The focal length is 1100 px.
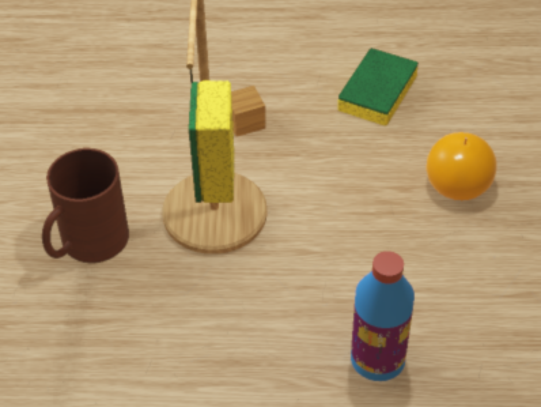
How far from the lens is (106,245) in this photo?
1.264m

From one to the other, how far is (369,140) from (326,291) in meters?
0.246

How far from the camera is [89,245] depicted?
125.6cm

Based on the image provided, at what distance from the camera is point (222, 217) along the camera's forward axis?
1.306 meters

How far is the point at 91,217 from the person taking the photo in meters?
1.220

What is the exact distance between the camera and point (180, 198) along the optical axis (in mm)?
1327

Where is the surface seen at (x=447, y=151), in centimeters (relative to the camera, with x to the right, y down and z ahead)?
(20.6, -6.0, 129.3)

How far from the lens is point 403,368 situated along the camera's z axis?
117.8 centimetres

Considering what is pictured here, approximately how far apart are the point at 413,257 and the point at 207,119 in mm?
458

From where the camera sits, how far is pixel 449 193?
130.6 centimetres

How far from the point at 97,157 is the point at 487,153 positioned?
45.2cm

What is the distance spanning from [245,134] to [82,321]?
1.124 feet

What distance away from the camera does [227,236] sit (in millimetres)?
1287

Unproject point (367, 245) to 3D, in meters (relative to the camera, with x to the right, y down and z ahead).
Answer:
(0.113, 0.049, 1.293)

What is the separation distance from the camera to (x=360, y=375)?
117.6 centimetres

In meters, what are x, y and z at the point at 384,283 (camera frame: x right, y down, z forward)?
(0.109, 0.077, 1.071)
